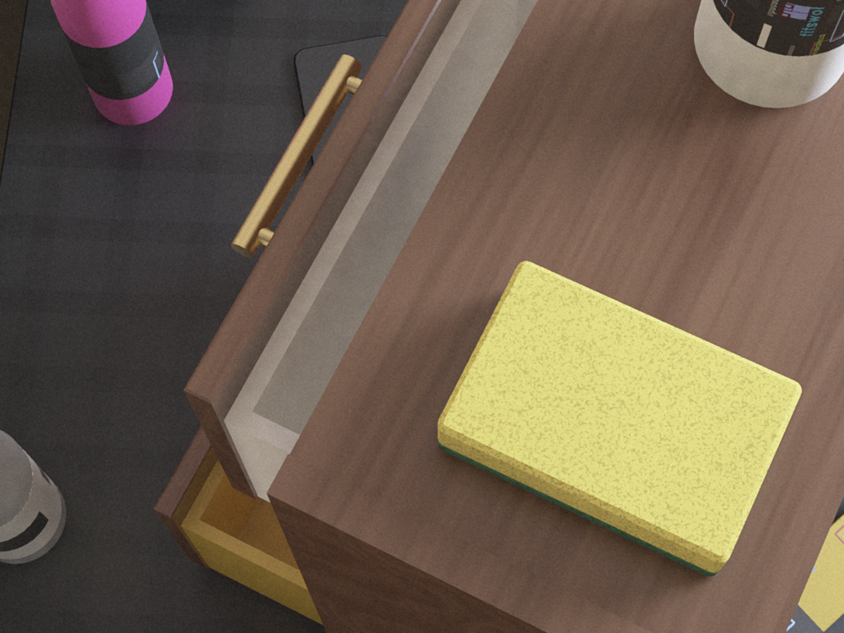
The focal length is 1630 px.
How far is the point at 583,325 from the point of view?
22.20 inches

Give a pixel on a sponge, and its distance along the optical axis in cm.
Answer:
(618,418), 55.2 cm

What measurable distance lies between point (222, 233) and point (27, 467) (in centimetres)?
24.9

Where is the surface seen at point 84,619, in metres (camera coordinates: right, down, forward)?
(-0.224, 0.201, 1.082)

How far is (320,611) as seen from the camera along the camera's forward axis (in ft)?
2.60

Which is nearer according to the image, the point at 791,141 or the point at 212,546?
the point at 791,141

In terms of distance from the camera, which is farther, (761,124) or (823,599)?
(823,599)

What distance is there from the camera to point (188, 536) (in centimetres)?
98.7

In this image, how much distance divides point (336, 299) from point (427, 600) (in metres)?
0.14

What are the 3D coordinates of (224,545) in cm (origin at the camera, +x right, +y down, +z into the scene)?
(-11.6, 13.4, 95.7)

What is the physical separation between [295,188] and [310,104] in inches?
2.56

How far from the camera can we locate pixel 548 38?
63.2cm

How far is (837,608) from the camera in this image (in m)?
1.04

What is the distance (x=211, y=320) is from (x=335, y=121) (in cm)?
17.4

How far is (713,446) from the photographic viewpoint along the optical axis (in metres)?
0.55

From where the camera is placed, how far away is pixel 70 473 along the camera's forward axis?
1.12 meters

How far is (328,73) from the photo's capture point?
1.21 meters
